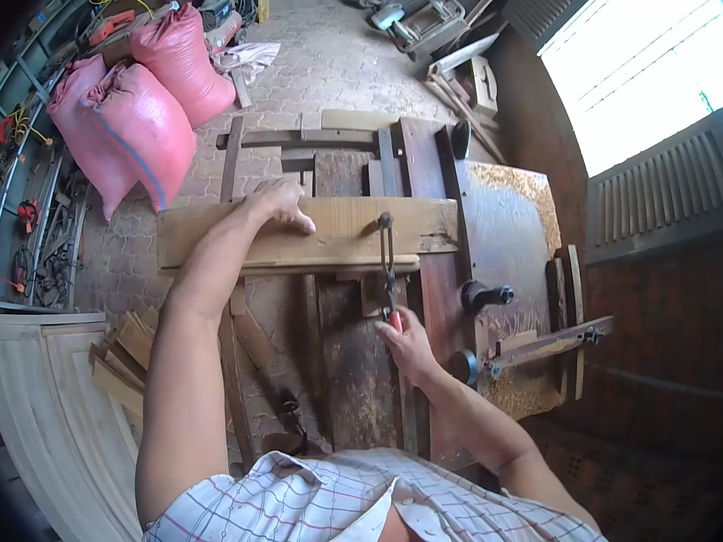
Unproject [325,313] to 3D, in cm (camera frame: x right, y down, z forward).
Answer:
(-7.7, 9.1, 59.0)

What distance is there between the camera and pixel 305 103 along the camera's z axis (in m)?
1.48

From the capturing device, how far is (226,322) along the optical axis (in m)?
0.55

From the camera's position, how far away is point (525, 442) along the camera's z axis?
1.017 feet

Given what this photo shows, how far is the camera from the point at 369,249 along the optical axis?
58.6 cm

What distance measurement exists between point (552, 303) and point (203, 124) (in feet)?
6.48

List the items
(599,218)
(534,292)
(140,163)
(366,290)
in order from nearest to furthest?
1. (366,290)
2. (534,292)
3. (599,218)
4. (140,163)

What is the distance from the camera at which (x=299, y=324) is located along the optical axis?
1.30 m

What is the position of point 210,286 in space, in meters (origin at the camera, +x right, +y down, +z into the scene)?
(-0.185, 0.020, 0.305)

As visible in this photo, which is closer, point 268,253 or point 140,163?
point 268,253

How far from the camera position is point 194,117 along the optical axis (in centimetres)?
116.5

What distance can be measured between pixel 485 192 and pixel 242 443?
89.4cm

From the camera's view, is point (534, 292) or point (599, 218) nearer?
point (534, 292)

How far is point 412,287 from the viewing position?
621 millimetres

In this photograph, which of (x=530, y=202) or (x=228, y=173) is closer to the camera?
(x=228, y=173)

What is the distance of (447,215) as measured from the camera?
62.2cm

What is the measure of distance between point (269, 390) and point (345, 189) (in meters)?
1.06

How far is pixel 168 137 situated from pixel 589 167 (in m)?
2.04

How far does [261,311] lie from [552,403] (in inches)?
49.43

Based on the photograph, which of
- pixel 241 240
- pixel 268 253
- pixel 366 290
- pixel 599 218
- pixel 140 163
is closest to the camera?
pixel 241 240

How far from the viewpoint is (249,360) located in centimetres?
123.2

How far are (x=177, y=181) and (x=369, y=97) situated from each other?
1263 mm

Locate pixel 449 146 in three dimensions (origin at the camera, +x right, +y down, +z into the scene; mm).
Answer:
(227, -325, 646)
